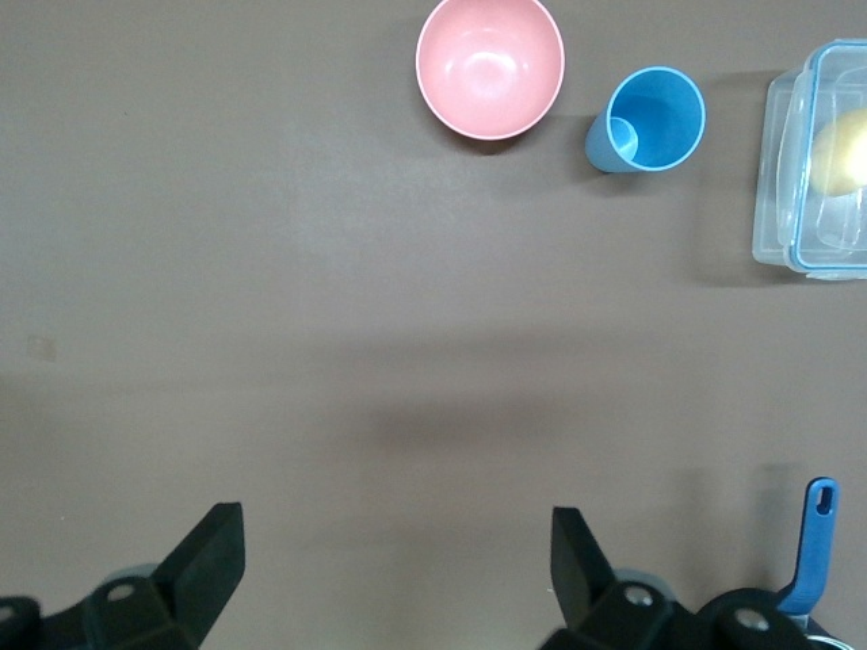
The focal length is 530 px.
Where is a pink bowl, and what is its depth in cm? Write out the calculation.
Pixel: (491, 64)
Endpoints: (416, 70), (564, 70)
Size in pixels = 564 - 416 = 148 px
True size ≈ 13.5 cm
Distance from the camera = focal length × true size / size in pixels = 530 × 13.5 / 148 = 48.3 cm
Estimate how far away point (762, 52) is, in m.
0.528
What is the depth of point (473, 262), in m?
0.551
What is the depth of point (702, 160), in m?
0.542
